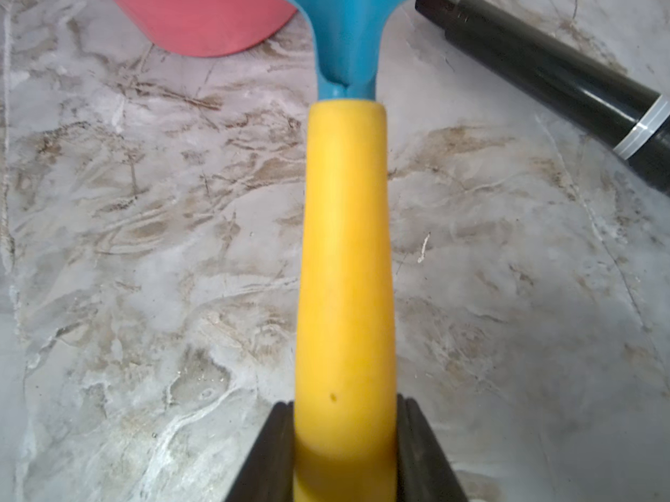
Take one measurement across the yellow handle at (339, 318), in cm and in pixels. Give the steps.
Physical span ≈ 2.0 cm
Opposite edges: (297, 318), (393, 318)
Span in pixels = 393 - 297 = 96 px
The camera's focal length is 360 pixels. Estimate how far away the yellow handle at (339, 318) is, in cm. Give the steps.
Depth = focal length * physical span / span in pixels = 360 * 2.0 / 96 = 7.5 cm
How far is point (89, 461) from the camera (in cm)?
20.3
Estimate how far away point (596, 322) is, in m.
0.200
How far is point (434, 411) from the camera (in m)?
0.193
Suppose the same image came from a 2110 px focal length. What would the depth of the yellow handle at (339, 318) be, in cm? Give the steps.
Depth = focal length * physical span / span in pixels = 2110 * 2.0 / 96 = 44.0 cm
